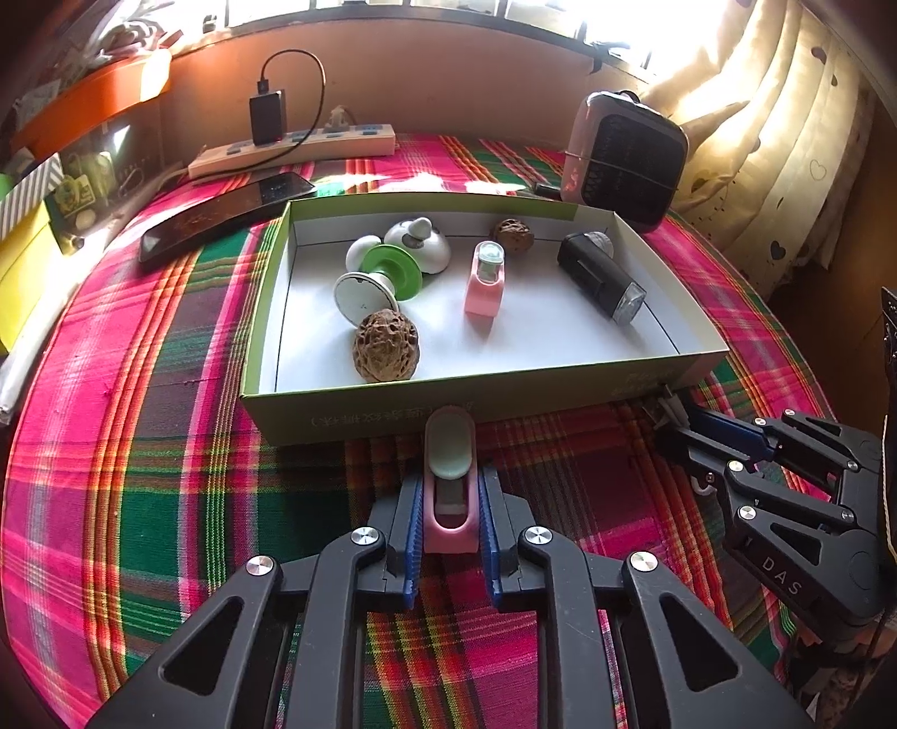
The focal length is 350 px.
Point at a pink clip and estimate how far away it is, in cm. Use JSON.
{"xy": [449, 436], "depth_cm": 11.3}
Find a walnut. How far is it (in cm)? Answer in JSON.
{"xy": [384, 347], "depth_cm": 12.6}
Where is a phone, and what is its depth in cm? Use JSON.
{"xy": [259, 201], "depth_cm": 22.1}
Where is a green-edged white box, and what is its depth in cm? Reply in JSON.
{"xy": [549, 353], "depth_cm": 17.3}
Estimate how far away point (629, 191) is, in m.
0.25
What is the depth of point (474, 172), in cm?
32.4
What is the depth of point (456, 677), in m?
0.09
